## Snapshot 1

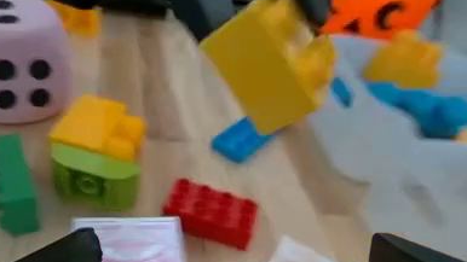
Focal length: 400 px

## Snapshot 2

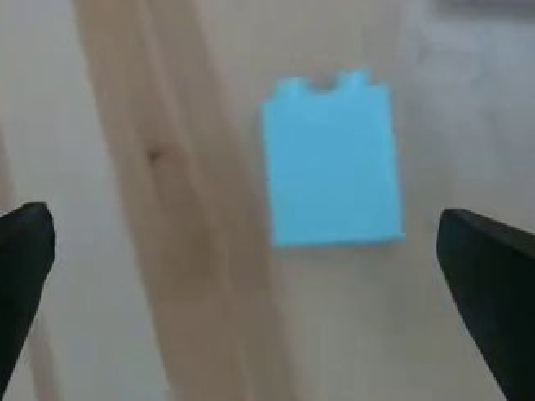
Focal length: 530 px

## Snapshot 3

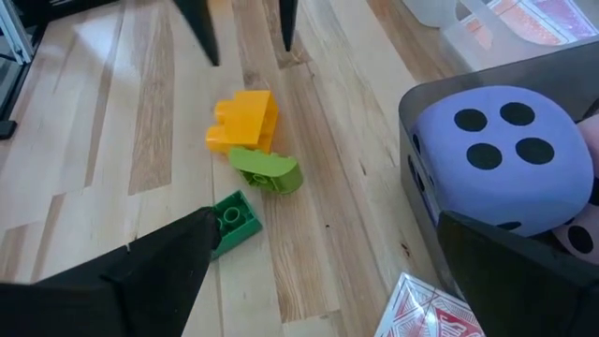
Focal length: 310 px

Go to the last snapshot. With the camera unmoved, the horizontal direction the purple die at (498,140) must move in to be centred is left.
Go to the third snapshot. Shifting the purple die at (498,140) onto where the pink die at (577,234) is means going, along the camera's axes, 6 cm to the right, 6 cm down and 2 cm forward.
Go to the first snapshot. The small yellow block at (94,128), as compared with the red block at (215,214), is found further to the left in the image.
